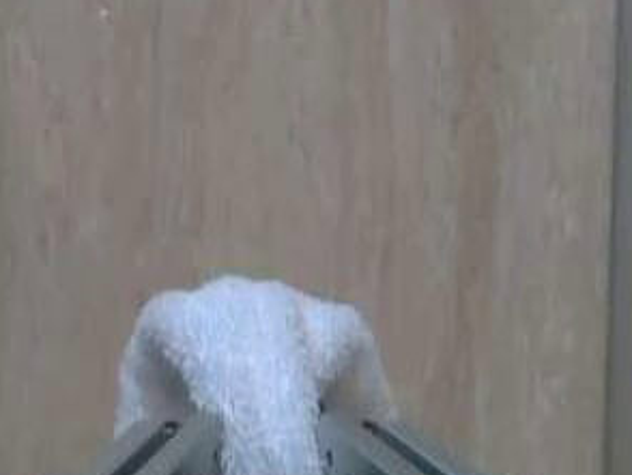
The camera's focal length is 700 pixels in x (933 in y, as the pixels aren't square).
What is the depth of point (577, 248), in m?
0.39
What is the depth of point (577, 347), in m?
0.38
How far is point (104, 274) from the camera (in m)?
0.35
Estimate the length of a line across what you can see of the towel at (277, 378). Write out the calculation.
Physical size ~ 7.5 cm
Opposite edges: (119, 378), (385, 378)
Size in pixels = 385 - 119 = 266 px
